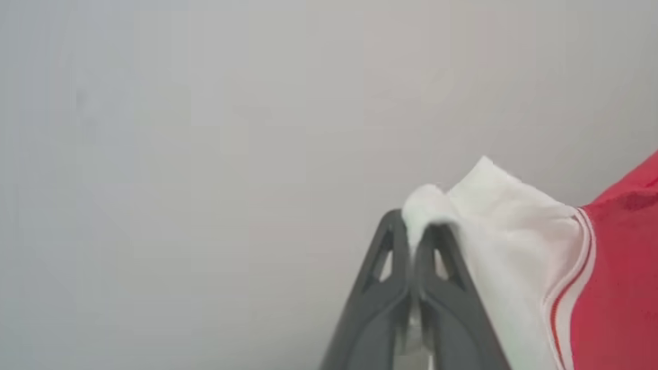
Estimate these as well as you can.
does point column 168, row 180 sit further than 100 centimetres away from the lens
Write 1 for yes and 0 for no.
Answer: 0
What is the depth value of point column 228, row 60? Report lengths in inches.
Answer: 16.8 inches
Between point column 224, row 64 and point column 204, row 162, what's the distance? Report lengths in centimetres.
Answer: 10.9 centimetres
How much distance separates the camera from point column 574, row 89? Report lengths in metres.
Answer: 0.507 metres
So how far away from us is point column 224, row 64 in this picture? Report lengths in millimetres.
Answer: 428 millimetres
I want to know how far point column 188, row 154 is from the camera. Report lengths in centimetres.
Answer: 47.8 centimetres
